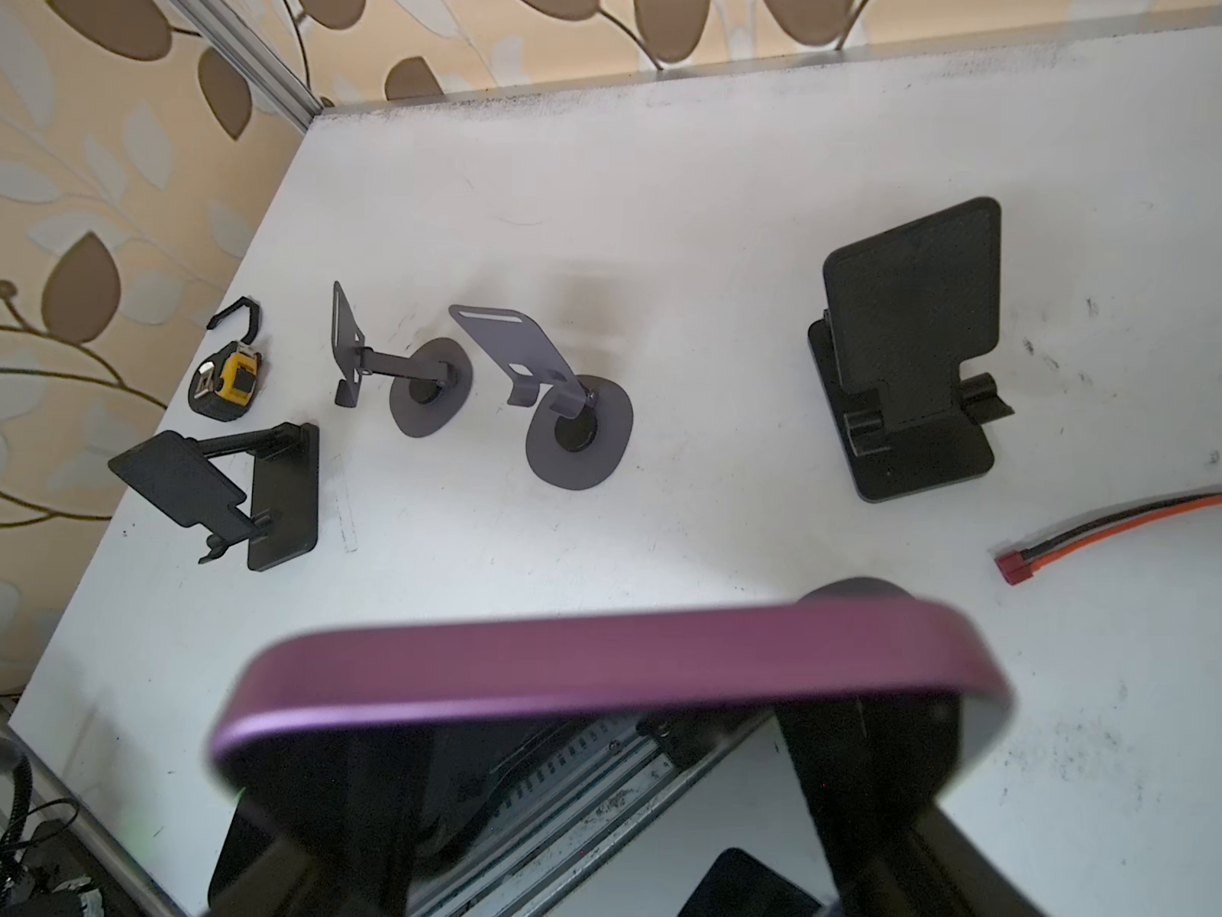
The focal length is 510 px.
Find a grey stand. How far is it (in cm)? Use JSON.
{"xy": [525, 351], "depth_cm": 29.9}
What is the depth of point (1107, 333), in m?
0.281
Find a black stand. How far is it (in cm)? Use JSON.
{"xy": [163, 469], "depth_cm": 37.0}
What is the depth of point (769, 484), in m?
0.320
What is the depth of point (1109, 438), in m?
0.266
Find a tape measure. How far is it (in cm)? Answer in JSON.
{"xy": [224, 380], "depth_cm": 50.0}
